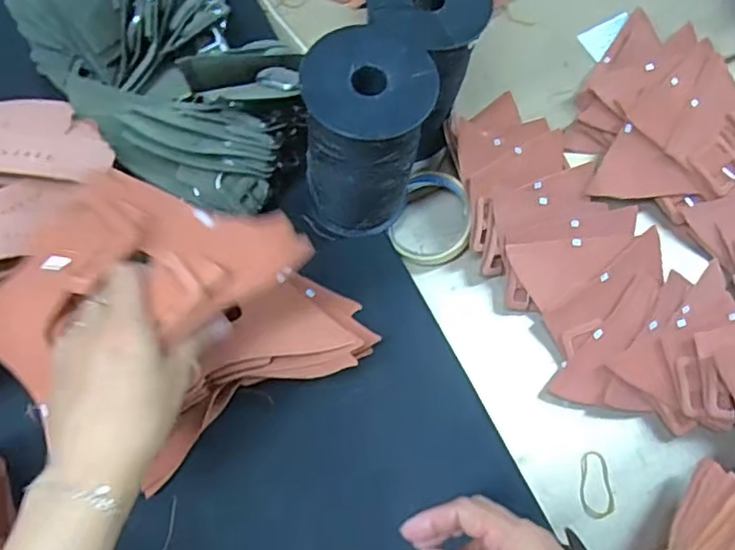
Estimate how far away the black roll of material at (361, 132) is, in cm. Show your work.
Opposite edges: (367, 25), (375, 233)
Real size ≈ 17.9 cm
Size in pixels = √((375 - 367)² + (233 - 25)²) = 208 px
Focal length ≈ 620 px
Depth = focal length × real size / size in pixels = 620 × 17.9 / 208 = 53.4 cm
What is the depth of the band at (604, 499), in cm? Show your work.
Opposite edges: (587, 451), (601, 519)
Real size ≈ 6.1 cm
Size in pixels = √((601 - 587)² + (519 - 451)²) = 69 px
Depth = focal length × real size / size in pixels = 620 × 6.1 / 69 = 54.8 cm
